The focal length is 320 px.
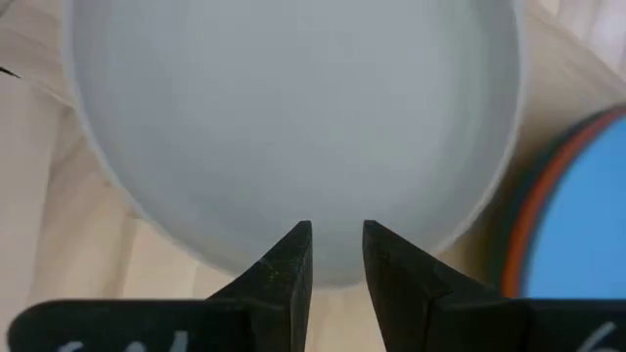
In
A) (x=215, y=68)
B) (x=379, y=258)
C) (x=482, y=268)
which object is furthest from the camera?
(x=482, y=268)

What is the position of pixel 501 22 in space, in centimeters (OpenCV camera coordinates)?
(9.7, -8.0, 16.1)

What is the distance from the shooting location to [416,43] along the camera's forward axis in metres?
0.173

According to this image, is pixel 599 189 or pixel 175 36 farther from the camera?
pixel 599 189

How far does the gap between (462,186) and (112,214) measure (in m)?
0.201

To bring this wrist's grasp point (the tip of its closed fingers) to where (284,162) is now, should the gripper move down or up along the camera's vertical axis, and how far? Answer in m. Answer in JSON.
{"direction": "up", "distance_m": 0.026}

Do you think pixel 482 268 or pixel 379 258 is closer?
pixel 379 258

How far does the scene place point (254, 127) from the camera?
0.523 feet

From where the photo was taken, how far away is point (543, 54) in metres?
0.199

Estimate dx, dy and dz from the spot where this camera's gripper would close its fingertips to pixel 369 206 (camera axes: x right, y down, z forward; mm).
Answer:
(20, -3, 61)

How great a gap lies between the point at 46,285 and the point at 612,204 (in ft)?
1.095

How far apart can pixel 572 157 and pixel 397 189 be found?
0.278 feet

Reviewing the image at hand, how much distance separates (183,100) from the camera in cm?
14.5

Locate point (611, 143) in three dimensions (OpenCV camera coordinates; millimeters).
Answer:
(159, -18, 166)

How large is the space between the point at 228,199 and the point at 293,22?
9.6cm

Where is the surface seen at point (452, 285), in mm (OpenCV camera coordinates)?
(28, 21, 63)

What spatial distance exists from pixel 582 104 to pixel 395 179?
147 mm

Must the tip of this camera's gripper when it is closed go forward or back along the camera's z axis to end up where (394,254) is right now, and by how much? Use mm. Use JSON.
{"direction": "back", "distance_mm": 31}

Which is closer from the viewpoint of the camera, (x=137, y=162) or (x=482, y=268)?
(x=137, y=162)

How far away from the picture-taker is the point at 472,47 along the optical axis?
169 millimetres

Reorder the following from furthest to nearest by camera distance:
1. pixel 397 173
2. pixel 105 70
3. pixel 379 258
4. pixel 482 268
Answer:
pixel 482 268, pixel 397 173, pixel 105 70, pixel 379 258

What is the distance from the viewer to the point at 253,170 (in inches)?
6.22

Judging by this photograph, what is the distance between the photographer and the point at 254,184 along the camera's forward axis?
157mm

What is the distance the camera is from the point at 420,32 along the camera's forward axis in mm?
172

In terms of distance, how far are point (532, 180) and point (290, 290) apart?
0.541 feet

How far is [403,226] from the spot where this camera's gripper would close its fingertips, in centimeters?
6.5

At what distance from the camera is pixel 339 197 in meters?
0.169
